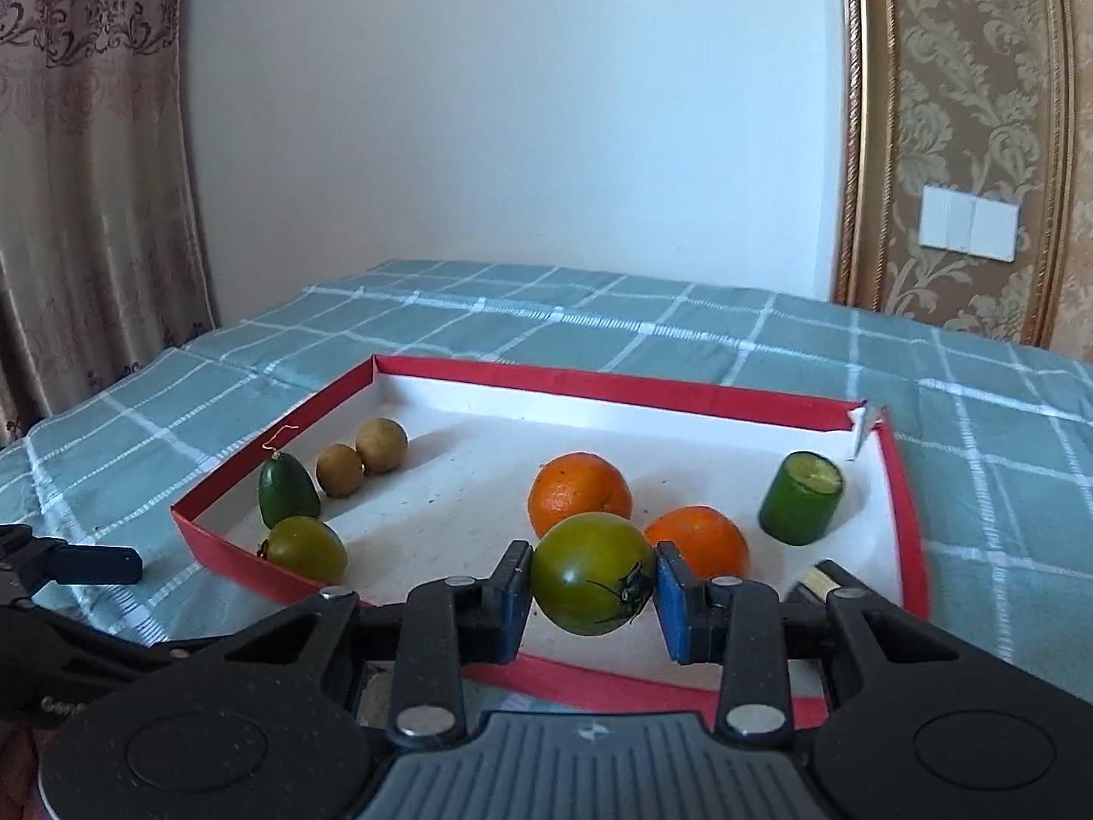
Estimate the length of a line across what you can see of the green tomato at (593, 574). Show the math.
True span ≈ 2.9 cm
Edges: (593, 511), (593, 636)
Span in the image = 636 − 511 = 125 px
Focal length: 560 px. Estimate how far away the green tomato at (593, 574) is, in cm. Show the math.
Depth = focal length × true span / span in the image = 560 × 2.9 / 125 = 13.0 cm
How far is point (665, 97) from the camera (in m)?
0.74
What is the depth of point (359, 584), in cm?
22.1
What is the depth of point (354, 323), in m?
0.53
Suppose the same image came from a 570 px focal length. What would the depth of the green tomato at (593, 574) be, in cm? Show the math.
Depth = focal length × true span / span in the image = 570 × 2.9 / 125 = 13.2 cm
